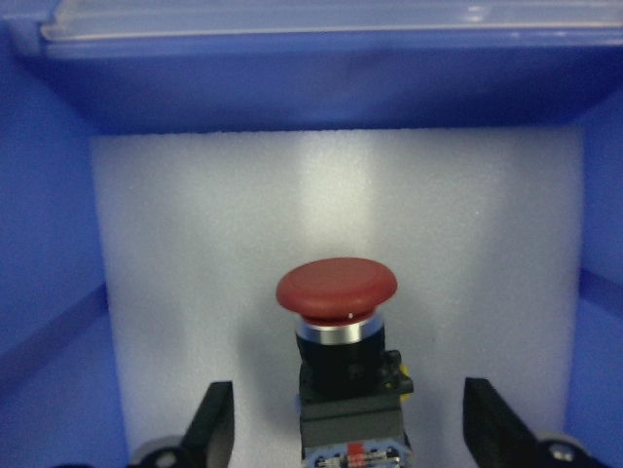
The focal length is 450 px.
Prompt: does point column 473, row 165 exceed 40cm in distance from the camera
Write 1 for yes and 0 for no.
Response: 0

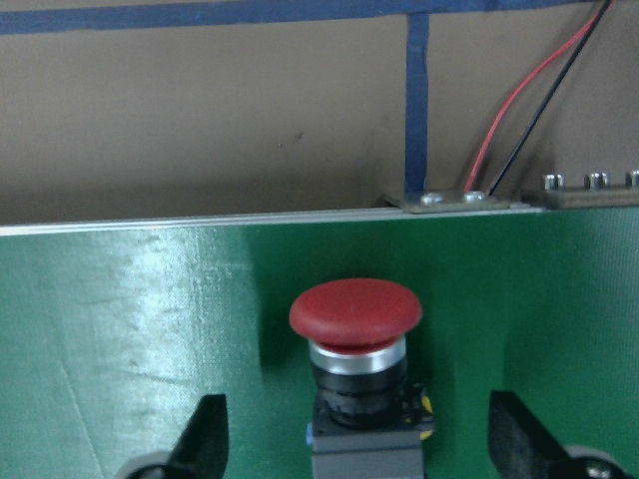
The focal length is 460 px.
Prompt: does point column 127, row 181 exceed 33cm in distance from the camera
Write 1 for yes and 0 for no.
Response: 0

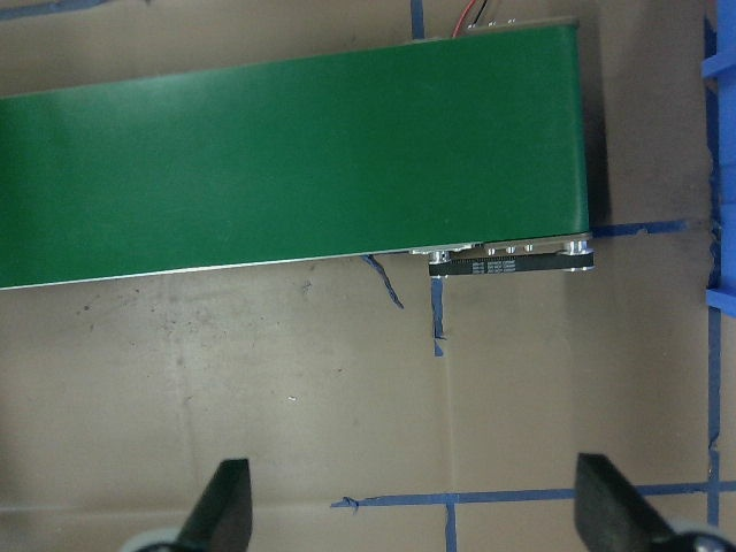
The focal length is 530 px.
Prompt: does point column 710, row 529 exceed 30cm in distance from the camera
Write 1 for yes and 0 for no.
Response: 1

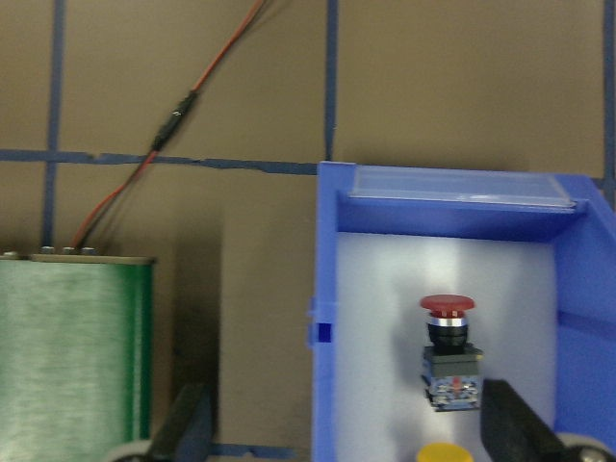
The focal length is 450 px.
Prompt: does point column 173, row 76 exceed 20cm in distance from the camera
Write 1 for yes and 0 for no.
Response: 1

